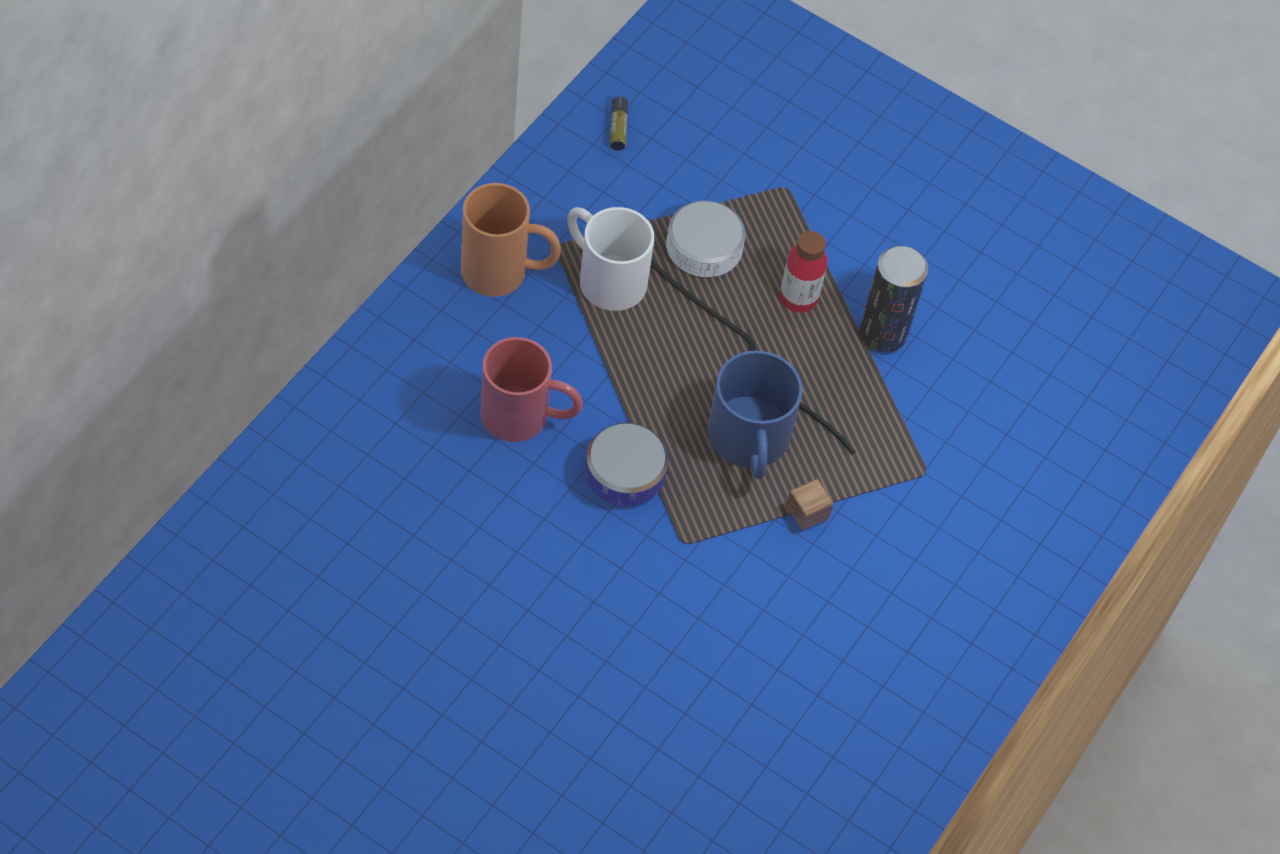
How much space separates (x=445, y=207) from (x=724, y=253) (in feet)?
2.774

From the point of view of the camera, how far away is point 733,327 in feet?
8.845

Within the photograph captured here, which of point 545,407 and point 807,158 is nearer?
point 545,407

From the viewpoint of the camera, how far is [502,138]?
3.510 m

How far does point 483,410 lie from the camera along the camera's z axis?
2.593m

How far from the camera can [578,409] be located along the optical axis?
2575 mm

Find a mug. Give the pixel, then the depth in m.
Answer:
[613,256], 2.734 m

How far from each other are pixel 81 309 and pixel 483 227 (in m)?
0.445

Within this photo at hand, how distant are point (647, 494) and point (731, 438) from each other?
105 millimetres

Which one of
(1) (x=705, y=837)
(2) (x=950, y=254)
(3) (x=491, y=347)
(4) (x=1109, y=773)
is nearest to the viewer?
(1) (x=705, y=837)

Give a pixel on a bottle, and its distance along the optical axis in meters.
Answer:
[804, 273], 2.659 meters

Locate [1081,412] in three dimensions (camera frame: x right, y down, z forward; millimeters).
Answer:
(477, -16, 2685)

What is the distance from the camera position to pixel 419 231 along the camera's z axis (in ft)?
11.249

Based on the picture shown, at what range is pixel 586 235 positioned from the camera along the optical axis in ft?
8.668

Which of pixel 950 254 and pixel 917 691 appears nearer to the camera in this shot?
pixel 917 691

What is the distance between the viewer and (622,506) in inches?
101.42

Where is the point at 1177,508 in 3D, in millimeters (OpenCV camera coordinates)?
(433, 66, 2002)

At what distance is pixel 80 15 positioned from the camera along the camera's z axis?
237.0 cm

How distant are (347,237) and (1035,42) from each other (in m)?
1.339
